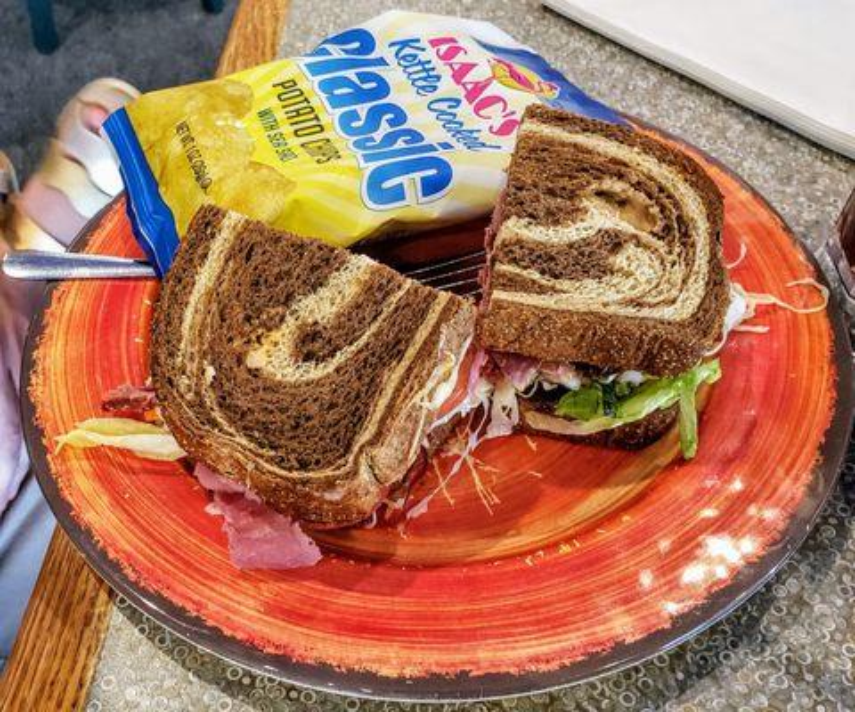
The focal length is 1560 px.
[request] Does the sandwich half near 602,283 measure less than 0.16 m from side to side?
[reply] Yep.
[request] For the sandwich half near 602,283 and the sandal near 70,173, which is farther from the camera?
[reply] The sandal.
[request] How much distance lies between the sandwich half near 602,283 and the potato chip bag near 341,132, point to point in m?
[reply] 0.117 m.
